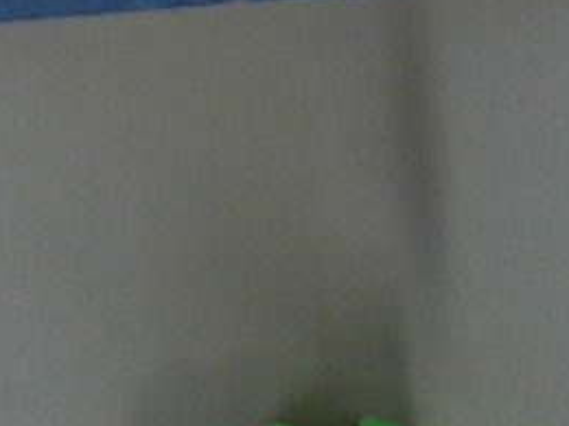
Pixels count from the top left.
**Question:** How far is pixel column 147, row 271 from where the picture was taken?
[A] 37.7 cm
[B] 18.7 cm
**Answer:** B

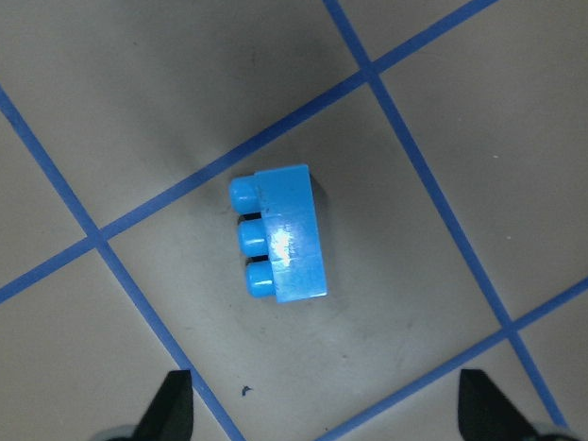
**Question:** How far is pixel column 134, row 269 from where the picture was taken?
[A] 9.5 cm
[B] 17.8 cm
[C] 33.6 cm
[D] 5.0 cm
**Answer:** C

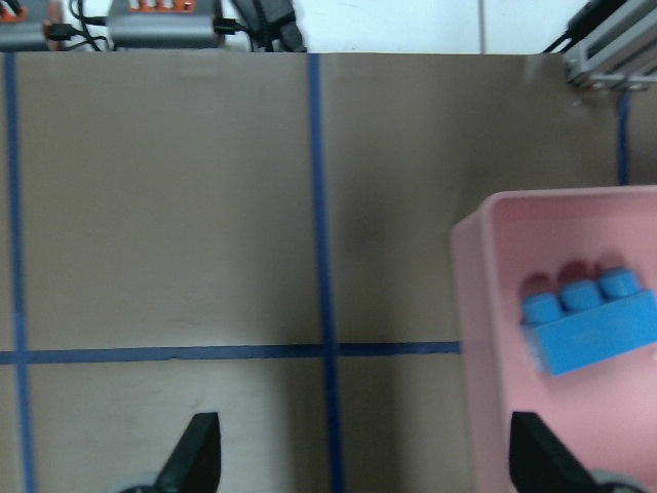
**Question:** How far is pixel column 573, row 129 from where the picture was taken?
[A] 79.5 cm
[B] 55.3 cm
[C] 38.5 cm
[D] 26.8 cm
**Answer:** C

